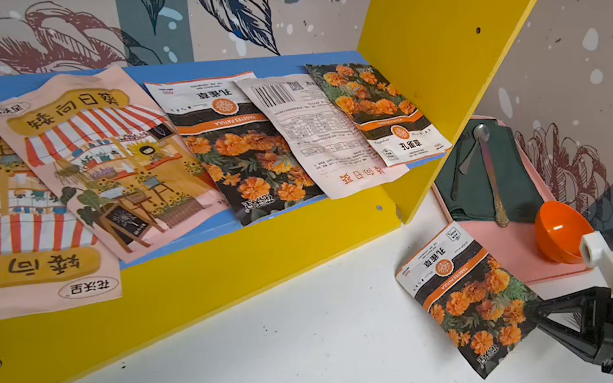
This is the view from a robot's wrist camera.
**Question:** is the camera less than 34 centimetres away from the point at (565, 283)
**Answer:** No

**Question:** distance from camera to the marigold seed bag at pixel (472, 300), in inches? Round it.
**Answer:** Around 17 inches.

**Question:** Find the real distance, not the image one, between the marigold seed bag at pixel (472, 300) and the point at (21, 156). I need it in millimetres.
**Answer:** ~432 millimetres

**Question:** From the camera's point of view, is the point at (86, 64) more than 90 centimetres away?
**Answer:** No

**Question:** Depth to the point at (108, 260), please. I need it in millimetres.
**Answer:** The depth is 297 millimetres.

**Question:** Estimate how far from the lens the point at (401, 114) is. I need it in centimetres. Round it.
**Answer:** Maybe 49 centimetres.

